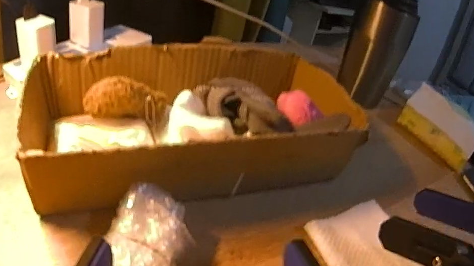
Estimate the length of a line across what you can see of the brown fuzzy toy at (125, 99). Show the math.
True size ≈ 3.1 cm
Endpoints: (123, 117), (128, 77)
Apparent size = √((128 - 123)² + (117 - 77)²) = 40 px
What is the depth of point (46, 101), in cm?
24.8
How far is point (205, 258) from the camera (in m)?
0.197
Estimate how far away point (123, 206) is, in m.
0.174
